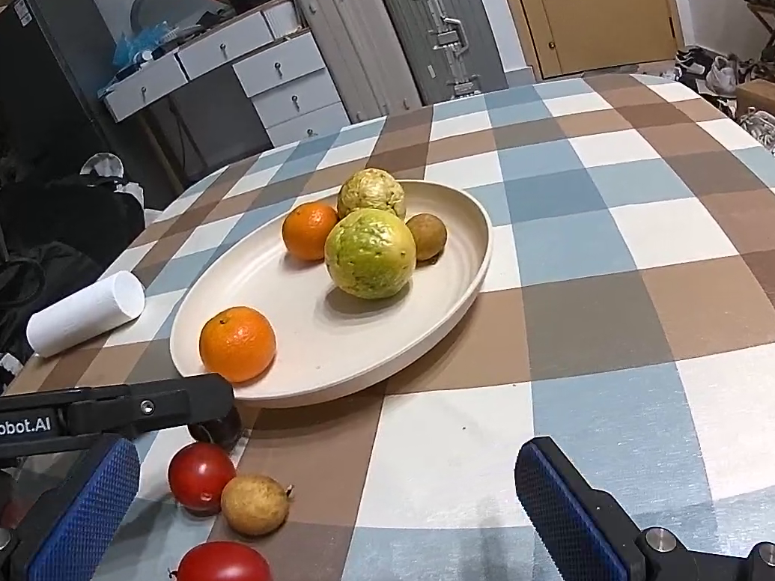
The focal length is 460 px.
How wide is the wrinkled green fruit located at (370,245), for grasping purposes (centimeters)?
The breadth of the wrinkled green fruit located at (370,245) is about 4.8cm.
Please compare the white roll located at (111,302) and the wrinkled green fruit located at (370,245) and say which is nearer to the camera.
Looking at the white roll located at (111,302) and the wrinkled green fruit located at (370,245), the camera sits closer to the wrinkled green fruit.
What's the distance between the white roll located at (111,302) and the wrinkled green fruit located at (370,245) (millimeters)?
distance from the white roll located at (111,302) to the wrinkled green fruit located at (370,245) is roughly 242mm
